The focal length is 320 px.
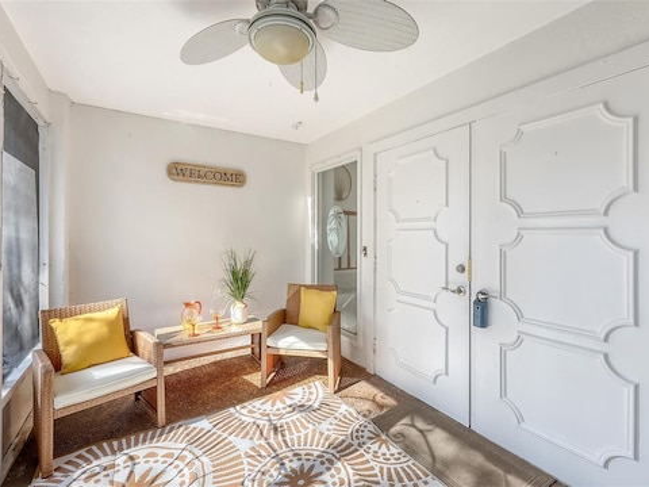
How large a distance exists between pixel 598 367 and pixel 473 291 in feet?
2.29

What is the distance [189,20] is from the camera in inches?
66.8

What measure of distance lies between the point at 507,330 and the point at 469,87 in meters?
1.56

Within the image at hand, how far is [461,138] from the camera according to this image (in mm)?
2148

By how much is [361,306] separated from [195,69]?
236cm

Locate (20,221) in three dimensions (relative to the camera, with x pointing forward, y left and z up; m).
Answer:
(2.09, 2.03, 0.15)

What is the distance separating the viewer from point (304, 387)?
267 cm

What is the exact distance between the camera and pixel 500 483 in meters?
1.70

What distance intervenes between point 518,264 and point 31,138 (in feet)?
11.2

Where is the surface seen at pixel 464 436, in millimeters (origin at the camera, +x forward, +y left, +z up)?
(2069, -897, -1238)

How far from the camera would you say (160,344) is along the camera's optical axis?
2.13 m

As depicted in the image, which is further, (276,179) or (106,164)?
(276,179)

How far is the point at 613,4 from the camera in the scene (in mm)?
1514

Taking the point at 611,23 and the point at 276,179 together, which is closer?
the point at 611,23

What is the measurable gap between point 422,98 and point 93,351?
290 centimetres

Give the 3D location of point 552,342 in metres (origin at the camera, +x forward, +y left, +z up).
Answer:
(1.74, -1.23, -0.54)

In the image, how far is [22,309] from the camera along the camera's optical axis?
6.95ft

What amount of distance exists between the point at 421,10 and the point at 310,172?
2.32m

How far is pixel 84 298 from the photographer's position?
2759mm

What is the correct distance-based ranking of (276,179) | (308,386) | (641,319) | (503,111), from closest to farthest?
(641,319) < (503,111) < (308,386) < (276,179)

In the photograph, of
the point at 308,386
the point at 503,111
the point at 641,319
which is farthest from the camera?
the point at 308,386

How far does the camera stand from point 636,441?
4.83ft
